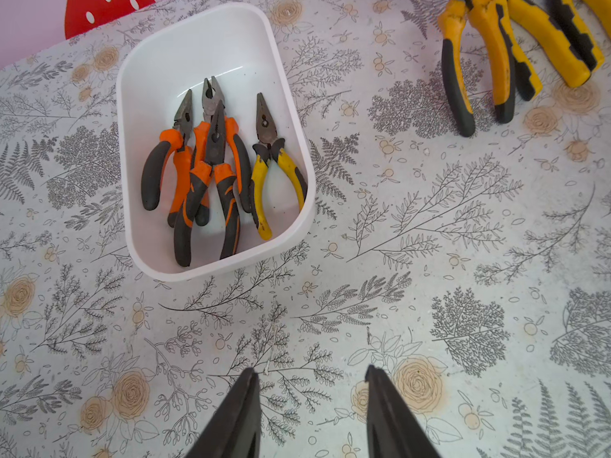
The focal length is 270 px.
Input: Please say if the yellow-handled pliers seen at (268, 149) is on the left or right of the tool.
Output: left
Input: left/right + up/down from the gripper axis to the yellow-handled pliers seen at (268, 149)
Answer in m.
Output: 0.053 m left and 0.024 m up
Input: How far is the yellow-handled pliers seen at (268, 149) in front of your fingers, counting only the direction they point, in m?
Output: ~0.219 m
